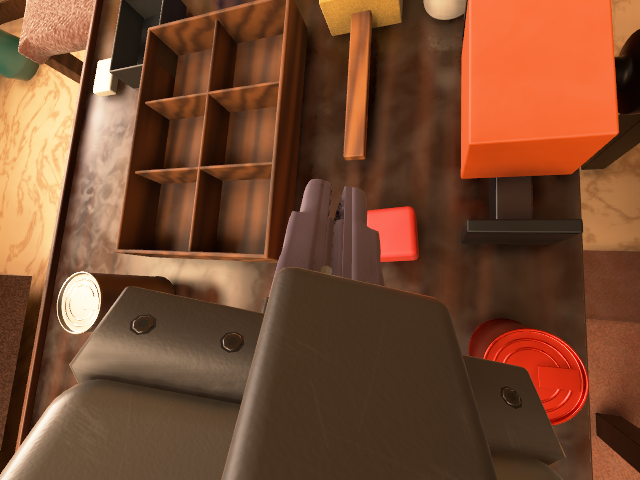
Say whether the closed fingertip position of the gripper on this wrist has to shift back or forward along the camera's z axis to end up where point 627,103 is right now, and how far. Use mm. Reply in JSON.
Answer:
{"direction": "forward", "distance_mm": 93}

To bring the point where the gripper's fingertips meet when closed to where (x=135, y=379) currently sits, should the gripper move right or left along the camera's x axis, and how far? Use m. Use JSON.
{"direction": "left", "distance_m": 0.038}

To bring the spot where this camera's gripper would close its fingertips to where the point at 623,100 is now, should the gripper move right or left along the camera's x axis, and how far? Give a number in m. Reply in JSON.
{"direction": "right", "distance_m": 0.228}

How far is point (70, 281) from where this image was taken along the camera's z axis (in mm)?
376

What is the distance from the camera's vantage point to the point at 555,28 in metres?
0.24

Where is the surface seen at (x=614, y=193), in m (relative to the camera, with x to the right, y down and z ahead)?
(0.891, -0.141, 1.001)

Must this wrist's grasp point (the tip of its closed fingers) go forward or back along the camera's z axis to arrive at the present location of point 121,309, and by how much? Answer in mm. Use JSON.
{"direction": "back", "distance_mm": 90}

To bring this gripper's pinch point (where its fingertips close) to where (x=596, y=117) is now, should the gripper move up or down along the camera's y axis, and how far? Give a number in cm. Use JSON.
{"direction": "up", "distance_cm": 6.6}

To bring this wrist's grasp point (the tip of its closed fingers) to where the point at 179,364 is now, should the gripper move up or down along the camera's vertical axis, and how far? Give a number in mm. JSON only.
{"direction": "down", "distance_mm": 38}

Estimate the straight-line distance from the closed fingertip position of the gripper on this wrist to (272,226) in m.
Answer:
0.21

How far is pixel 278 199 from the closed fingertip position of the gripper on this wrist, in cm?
22.4

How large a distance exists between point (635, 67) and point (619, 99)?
26 mm

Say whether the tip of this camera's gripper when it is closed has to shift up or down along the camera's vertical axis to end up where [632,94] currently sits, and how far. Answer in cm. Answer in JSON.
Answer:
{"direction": "up", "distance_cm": 9.2}

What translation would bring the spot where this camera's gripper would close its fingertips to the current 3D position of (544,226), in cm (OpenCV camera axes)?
(17.4, 0.4, 10.6)

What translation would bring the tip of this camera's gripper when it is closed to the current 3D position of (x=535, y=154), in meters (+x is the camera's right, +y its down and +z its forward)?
(0.160, -0.050, 0.095)

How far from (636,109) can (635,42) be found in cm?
4.7

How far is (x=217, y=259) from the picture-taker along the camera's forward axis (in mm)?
426

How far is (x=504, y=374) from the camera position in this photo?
3.00 inches

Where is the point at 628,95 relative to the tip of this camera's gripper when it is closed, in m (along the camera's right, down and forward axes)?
(0.225, -0.093, 0.090)
